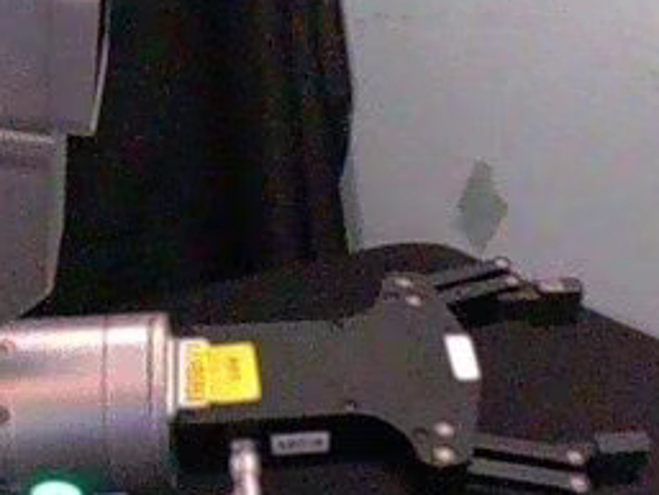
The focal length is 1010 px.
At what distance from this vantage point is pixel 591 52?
653 mm

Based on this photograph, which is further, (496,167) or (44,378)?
(496,167)

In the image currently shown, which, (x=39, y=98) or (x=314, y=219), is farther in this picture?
(x=314, y=219)

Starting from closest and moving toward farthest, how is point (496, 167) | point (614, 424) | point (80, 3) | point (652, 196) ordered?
1. point (80, 3)
2. point (614, 424)
3. point (652, 196)
4. point (496, 167)

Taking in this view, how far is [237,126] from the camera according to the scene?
0.969 metres

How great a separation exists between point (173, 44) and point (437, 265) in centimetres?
32.1

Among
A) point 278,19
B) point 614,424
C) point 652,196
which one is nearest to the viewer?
point 614,424

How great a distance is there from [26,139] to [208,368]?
0.108 meters

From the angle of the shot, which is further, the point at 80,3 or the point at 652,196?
the point at 652,196

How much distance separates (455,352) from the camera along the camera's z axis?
335 mm

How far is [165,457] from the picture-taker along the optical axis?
12.32 inches

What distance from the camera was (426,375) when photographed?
0.327 meters

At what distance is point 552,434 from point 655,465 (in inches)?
2.55

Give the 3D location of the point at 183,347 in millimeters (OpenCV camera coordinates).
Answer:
(-46, 33, 336)

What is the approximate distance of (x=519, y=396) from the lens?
59.0cm

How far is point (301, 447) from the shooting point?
12.72 inches

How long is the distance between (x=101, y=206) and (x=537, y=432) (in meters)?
0.530

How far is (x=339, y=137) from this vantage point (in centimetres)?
97.7

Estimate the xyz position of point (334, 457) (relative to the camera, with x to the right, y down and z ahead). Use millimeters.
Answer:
(2, 68, 327)

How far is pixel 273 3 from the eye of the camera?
92.0 cm

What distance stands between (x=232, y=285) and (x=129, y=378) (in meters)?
0.501

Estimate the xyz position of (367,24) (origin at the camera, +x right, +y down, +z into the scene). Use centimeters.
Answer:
(3.6, -19.6, 90.6)

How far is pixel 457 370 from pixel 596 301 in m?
0.400
